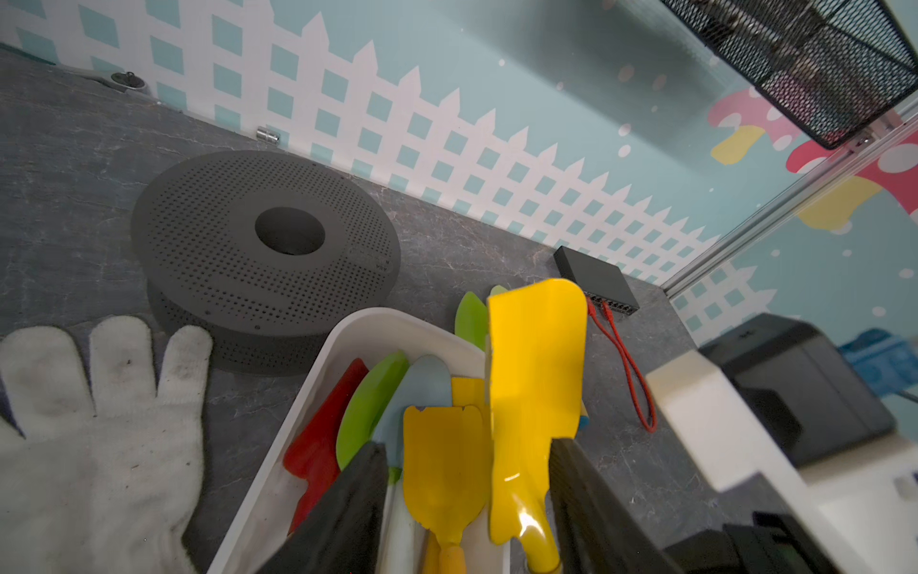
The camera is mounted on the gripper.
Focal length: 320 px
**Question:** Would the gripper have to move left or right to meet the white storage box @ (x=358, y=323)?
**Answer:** left

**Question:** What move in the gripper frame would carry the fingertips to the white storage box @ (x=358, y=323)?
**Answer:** left: 84 millimetres / down: 58 millimetres / forward: 151 millimetres

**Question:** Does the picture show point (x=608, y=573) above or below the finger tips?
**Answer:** below

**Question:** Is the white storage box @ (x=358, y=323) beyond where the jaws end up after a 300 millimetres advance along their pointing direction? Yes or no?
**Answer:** no

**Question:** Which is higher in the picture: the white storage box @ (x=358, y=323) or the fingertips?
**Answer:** the white storage box @ (x=358, y=323)

